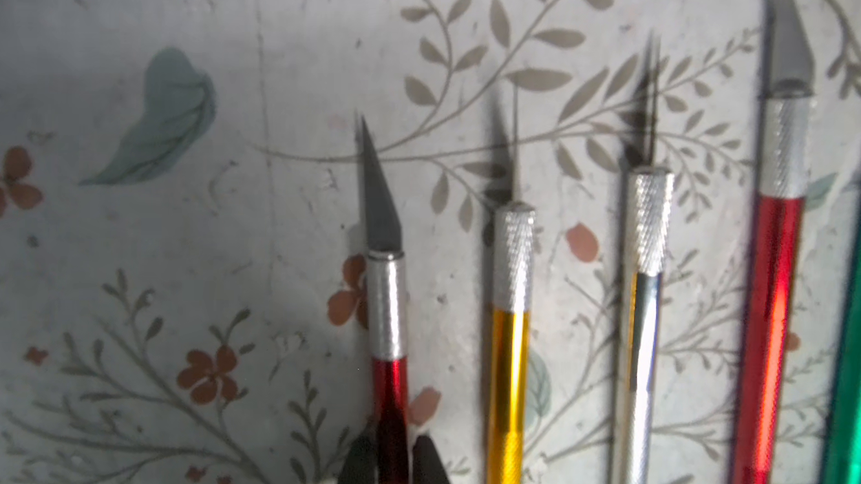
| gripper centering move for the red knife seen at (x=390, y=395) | 0.0 inches right, 0.6 inches up |
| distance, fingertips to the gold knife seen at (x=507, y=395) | 1.1 inches |
